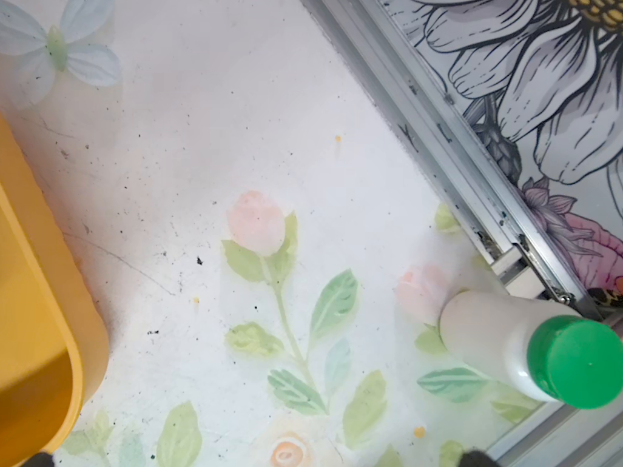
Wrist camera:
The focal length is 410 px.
range offset the point at (608, 209) behind the green cap at pixel (531, 355) - 0.088 meters
viewer distance to the point at (39, 28) - 0.282 meters
distance camera to the point at (562, 250) - 0.378 meters
the point at (222, 16) camera depth - 0.302 meters
depth reading for the point at (151, 433) - 0.282 meters
range to the point at (12, 368) - 0.265 meters
